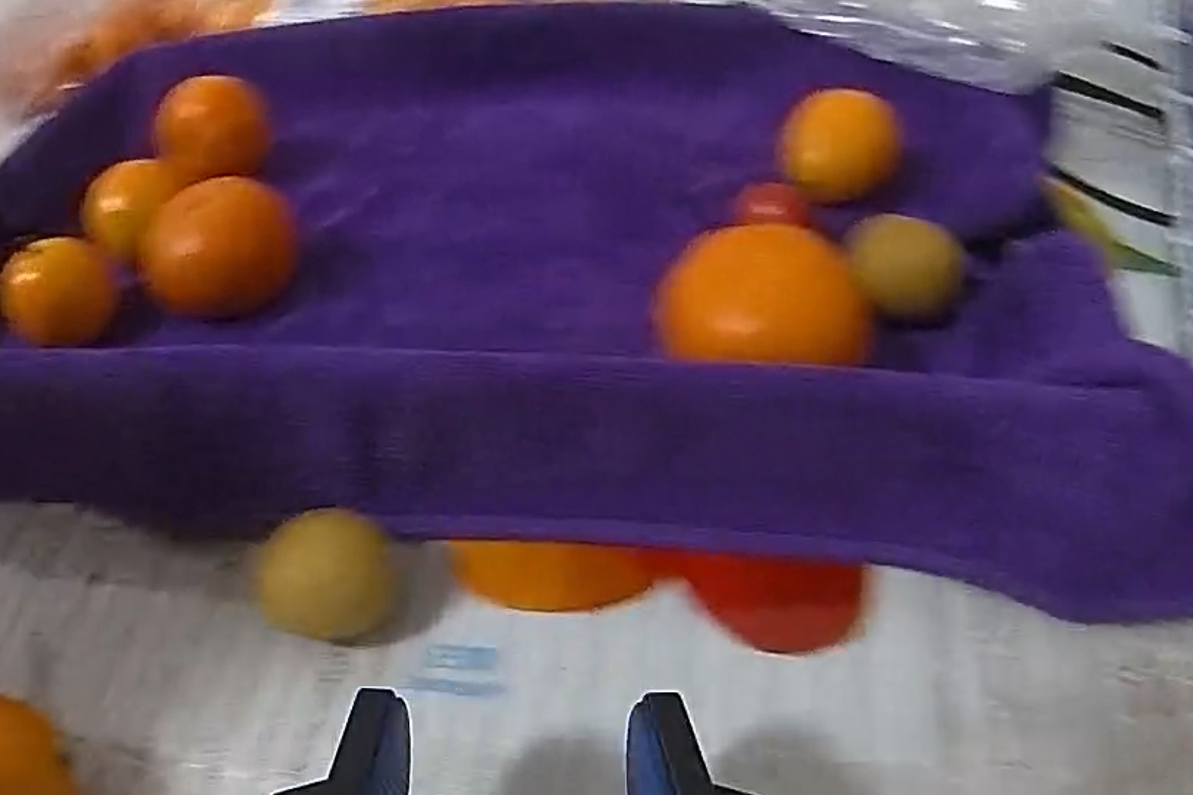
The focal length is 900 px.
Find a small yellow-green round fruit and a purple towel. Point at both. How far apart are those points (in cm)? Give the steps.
Small yellow-green round fruit: pixel (320, 578), depth ≈ 15.7 cm
Purple towel: pixel (492, 181), depth ≈ 27.1 cm
Difference in the image plane ≈ 11.5 cm
Depth difference = 27.1 - 15.7 = 11.4 cm
Total distance = √(difference in the image plane² + depth difference²) = √(11.5² + 11.4²) = 16.2 cm
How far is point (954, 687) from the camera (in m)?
0.146
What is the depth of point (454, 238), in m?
0.249
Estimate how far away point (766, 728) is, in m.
0.146
